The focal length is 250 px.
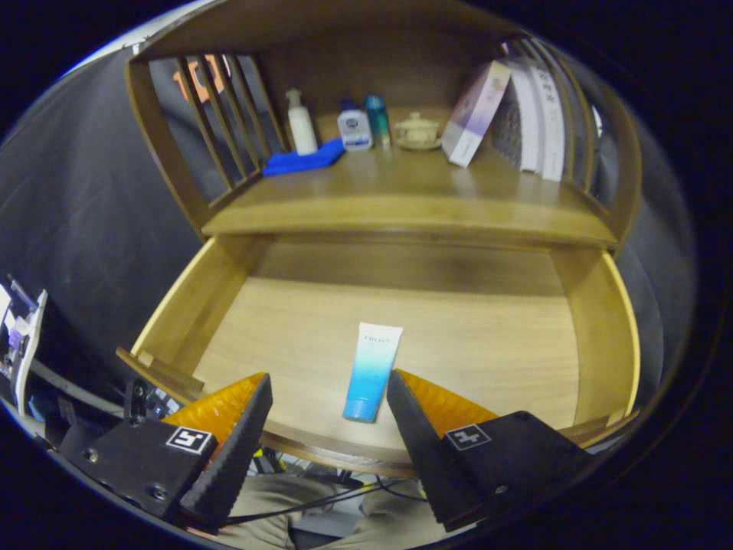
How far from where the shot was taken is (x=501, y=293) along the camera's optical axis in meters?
0.30

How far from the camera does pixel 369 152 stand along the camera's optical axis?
42.1 centimetres

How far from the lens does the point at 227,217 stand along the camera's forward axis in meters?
0.29

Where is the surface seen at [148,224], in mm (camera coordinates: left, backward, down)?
(885, -692, -253)

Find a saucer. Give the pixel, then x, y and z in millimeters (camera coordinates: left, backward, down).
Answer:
[417,147], at (-101, -386, -265)

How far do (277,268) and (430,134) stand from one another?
383mm

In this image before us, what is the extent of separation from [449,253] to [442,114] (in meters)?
0.34

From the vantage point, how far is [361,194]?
11.00 inches

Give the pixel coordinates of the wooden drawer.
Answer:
(194, 306)

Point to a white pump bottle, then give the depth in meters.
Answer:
[300,121], 0.393 meters

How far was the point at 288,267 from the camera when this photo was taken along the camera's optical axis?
0.37 m

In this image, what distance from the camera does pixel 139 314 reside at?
729 millimetres

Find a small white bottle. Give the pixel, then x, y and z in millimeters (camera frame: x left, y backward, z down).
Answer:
(355, 129), at (10, -399, -325)

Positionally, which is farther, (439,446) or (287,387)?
(287,387)

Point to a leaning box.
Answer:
[475,112]

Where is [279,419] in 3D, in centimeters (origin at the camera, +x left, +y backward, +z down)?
(8.6, -20.5, 17.6)

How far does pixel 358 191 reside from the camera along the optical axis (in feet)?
0.94

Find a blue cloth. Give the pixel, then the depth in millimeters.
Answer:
(302, 160), 378 millimeters

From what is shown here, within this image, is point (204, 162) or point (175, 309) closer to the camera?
point (175, 309)

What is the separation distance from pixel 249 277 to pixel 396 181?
275 millimetres

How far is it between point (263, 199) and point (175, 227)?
86.7cm

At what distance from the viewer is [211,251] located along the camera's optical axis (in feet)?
0.91

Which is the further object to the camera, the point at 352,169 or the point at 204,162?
the point at 204,162
